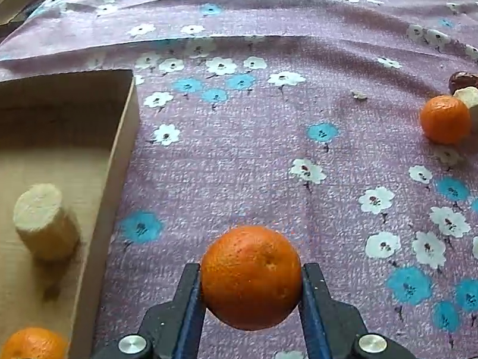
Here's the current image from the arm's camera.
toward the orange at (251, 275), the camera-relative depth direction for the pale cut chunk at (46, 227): closer
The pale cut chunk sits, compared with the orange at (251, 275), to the left in the photo.
